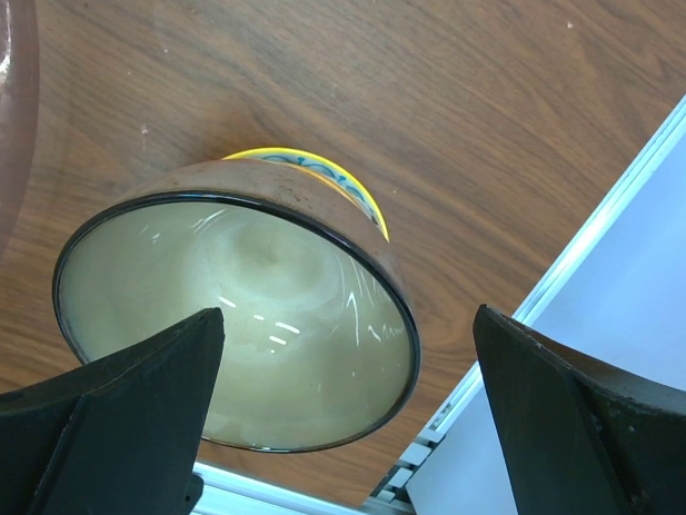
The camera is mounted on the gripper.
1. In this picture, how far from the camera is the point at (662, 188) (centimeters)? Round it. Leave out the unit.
33
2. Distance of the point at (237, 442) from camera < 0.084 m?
no
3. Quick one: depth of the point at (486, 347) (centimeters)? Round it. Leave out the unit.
13
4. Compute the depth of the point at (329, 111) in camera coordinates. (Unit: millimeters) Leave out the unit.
254
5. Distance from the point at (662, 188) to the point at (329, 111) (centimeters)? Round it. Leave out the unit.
26
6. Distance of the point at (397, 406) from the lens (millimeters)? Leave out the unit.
162
